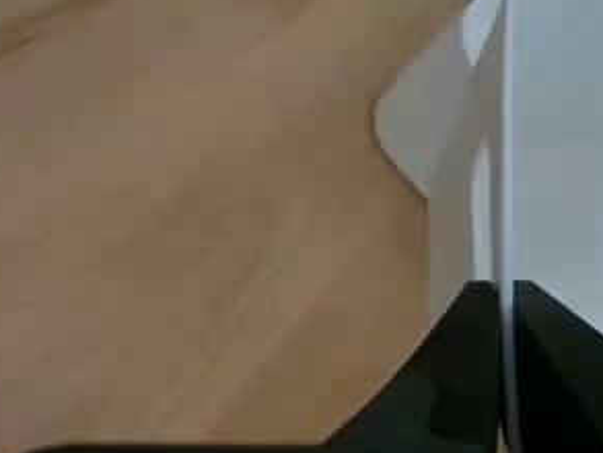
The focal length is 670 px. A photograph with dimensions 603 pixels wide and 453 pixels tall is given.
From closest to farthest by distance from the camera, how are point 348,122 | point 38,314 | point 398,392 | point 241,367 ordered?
point 398,392 < point 38,314 < point 241,367 < point 348,122

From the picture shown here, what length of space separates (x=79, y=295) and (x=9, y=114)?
0.211ft

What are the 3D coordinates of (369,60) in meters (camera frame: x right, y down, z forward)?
(0.032, -0.078, 0.309)

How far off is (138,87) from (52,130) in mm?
35

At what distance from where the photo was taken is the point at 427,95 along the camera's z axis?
0.906 feet

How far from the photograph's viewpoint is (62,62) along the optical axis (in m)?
0.251

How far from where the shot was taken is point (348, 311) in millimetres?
270

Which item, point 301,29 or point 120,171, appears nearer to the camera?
point 120,171

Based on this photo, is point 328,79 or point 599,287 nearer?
point 599,287

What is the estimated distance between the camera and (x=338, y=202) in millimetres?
282

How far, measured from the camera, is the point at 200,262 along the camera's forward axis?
0.251 metres

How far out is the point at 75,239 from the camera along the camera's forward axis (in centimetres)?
23.7

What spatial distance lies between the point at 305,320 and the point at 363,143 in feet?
0.274

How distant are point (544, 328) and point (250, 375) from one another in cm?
17.7

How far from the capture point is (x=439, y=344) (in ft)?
0.258

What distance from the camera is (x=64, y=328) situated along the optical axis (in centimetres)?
22.8

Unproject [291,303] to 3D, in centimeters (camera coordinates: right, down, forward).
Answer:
(-0.3, 2.9, 26.1)

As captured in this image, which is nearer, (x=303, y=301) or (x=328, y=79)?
(x=303, y=301)

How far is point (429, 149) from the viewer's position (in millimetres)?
281

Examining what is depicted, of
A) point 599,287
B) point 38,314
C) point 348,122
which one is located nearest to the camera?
point 599,287

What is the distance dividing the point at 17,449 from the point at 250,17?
18.0 cm

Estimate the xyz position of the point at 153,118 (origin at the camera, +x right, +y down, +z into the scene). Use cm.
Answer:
(-5.3, -4.0, 25.9)

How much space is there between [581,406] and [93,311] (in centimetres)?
19.5
